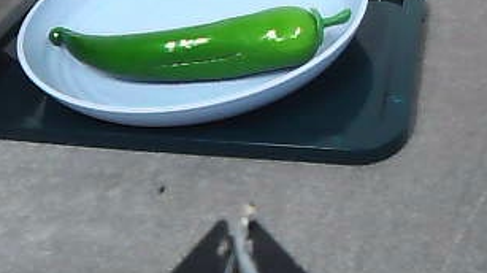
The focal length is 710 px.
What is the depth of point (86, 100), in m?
0.38
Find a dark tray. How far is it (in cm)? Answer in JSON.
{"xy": [352, 115], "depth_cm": 34.6}
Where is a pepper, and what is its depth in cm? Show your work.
Location: (278, 38)
Edges: (78, 59), (322, 36)
Size in pixels = √((322 - 78)² + (59 - 36)²) = 245 px
True size ≈ 13.3 cm
Depth = focal length × true size / size in pixels = 710 × 13.3 / 245 = 38.5 cm
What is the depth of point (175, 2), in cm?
45.6
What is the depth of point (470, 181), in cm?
30.6
